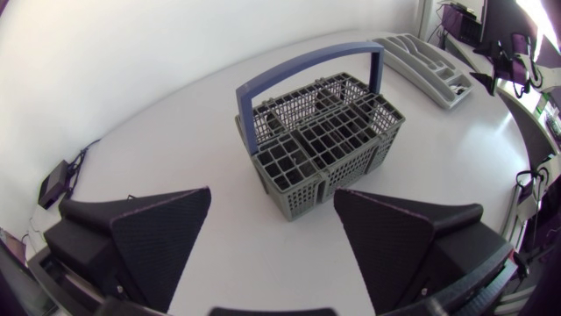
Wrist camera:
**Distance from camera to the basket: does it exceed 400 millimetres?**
No.

